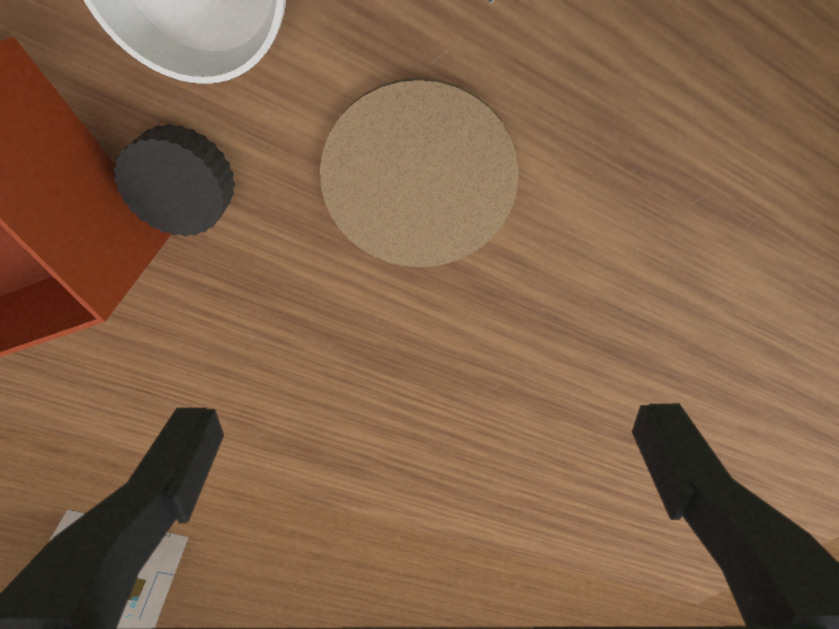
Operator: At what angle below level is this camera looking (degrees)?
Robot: about 51 degrees
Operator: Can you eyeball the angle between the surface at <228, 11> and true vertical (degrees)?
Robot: about 90 degrees
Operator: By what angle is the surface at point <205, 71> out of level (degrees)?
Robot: about 80 degrees
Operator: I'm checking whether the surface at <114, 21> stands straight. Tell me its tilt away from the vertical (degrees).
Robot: about 8 degrees
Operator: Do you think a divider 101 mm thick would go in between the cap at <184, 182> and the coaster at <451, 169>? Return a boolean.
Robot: false
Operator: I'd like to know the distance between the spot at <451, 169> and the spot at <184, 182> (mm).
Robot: about 134 mm
